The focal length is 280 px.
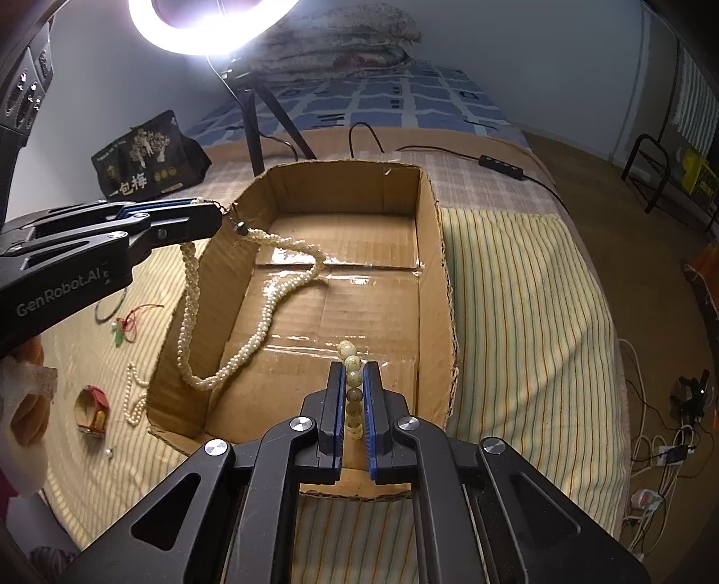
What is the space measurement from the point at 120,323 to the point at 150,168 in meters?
0.29

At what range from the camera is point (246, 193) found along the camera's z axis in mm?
239

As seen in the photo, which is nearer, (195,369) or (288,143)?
(195,369)

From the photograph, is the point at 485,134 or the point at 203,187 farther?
the point at 485,134

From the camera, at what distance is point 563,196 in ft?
2.74

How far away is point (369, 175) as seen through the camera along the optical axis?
25.3cm

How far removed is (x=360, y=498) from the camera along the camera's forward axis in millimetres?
98

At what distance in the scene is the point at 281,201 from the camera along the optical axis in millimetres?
287

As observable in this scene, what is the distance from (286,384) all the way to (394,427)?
5.12 inches

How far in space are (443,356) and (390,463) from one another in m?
0.09

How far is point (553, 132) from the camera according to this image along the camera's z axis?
1.11 m

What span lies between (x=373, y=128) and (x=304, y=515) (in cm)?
54.5

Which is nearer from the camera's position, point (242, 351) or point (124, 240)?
point (124, 240)

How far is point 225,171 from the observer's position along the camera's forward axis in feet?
1.32

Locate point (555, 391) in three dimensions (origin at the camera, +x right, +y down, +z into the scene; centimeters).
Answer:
(15.9, 7.3, 16.7)

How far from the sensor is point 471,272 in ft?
0.77

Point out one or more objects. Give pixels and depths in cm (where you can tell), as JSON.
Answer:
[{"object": "pearl necklace", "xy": [265, 315]}, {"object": "loose pearl string", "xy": [133, 400]}, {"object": "beaded bracelet", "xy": [353, 391]}, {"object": "red bangle", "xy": [92, 409]}, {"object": "cardboard box", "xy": [432, 216], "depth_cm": 20.4}, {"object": "red cord pendant", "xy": [126, 324]}]

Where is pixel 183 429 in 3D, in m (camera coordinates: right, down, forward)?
(-0.119, 0.091, 0.150)
